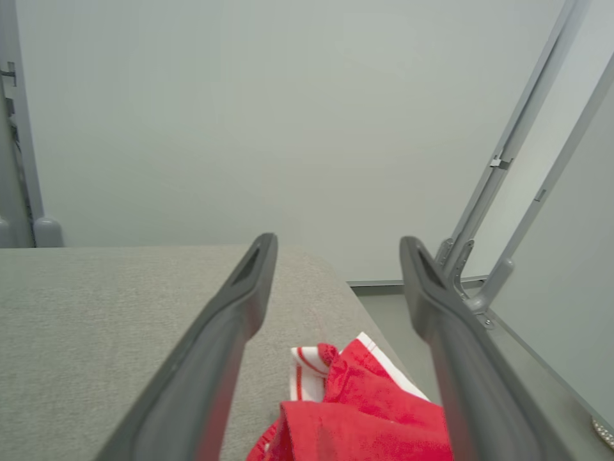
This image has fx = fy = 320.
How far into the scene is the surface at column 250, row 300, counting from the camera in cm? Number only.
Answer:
8.2
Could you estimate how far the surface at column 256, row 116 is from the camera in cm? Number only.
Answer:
62.4
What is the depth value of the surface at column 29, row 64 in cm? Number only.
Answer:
49.3
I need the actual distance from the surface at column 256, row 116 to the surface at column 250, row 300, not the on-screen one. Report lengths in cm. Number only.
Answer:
59.8
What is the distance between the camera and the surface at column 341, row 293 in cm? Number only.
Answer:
40.8
